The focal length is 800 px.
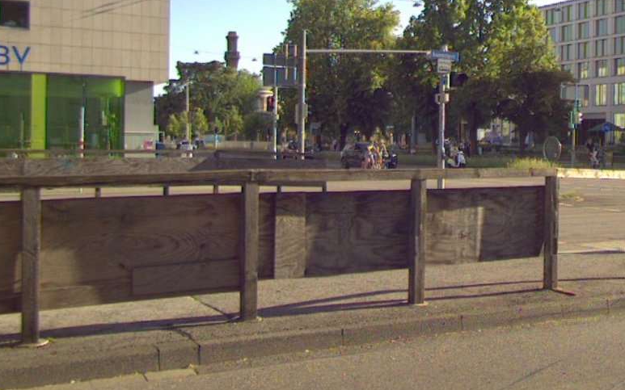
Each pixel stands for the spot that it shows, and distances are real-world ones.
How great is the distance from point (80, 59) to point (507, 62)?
1215 inches

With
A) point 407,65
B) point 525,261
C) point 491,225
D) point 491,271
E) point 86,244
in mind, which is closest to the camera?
point 86,244

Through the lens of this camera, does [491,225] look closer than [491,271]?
Yes

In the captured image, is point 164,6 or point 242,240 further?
point 164,6

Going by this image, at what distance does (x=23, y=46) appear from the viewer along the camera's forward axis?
33.7 metres

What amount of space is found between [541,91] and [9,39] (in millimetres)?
34944

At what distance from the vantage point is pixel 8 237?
5335mm

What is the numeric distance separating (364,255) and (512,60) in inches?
2086

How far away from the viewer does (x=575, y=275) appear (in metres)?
7.58

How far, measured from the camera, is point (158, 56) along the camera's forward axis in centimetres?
3985

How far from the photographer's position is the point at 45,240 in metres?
5.42

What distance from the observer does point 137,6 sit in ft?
129

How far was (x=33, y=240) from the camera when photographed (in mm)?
5374

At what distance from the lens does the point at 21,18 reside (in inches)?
1638

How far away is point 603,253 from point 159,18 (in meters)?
33.4

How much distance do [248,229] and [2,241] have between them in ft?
5.14

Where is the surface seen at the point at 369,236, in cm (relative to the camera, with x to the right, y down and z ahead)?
(47, 31, 635)

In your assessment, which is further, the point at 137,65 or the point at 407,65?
the point at 407,65

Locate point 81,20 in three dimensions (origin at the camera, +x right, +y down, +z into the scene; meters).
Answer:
(-10.65, -7.88, 38.34)

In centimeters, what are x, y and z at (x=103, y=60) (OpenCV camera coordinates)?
(-973, -618, 3886)

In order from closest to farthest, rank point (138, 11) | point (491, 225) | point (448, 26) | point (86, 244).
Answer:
point (86, 244) < point (491, 225) < point (138, 11) < point (448, 26)

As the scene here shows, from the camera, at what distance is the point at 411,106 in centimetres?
7183

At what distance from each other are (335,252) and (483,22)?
2429 inches
